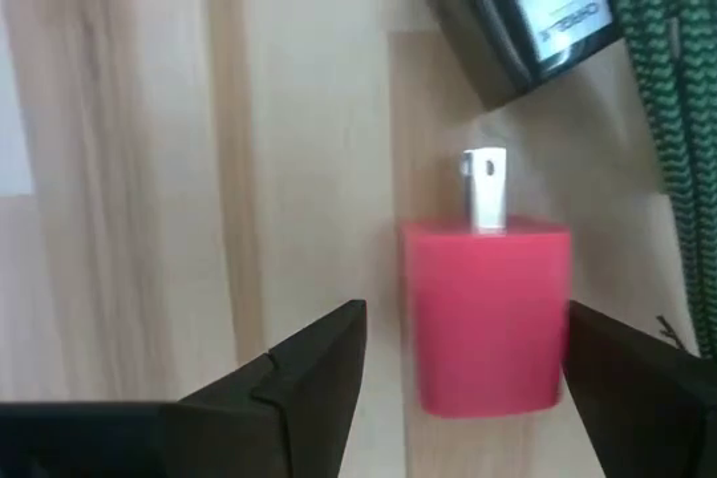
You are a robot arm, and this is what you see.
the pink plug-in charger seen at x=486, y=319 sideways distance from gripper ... Right: 0.2 centimeters.
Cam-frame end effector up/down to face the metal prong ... Up.
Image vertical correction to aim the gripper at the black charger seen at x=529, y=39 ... Up.
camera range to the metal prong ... 9.3 centimeters.
